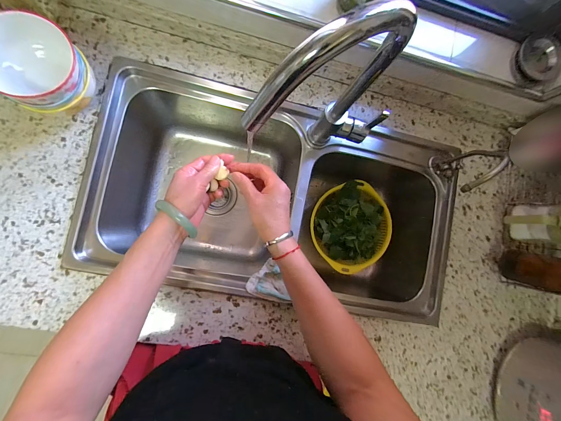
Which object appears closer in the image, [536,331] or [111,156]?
[111,156]

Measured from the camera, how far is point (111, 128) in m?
0.501

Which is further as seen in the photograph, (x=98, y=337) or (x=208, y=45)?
(x=208, y=45)

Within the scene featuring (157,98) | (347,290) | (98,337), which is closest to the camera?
(98,337)

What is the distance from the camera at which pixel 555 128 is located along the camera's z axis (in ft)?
1.732

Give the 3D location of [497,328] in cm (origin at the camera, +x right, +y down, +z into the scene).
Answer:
(48.9, 26.5, 60.2)

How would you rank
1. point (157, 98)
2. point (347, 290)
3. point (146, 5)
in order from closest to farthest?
point (146, 5) < point (157, 98) < point (347, 290)

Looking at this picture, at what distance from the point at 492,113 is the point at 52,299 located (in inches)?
37.16

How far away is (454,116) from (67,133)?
2.594ft

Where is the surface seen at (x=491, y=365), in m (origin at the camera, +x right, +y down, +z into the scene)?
(0.468, 0.345, 0.593)

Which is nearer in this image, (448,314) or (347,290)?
(448,314)

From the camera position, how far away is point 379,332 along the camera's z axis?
22.00 inches

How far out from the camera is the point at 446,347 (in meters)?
0.582

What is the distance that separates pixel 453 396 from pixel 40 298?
840 mm

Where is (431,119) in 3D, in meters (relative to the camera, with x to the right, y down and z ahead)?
(0.341, -0.204, 0.601)

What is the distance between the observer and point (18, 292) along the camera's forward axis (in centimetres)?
46.0

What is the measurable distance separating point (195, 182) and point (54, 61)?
1.032 ft

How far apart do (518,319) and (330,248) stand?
0.449 m

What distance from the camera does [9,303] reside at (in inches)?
17.96

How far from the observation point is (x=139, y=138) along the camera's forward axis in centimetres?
58.3

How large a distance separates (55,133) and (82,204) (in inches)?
5.45

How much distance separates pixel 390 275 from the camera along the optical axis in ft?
2.257

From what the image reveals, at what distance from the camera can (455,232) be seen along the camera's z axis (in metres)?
0.597
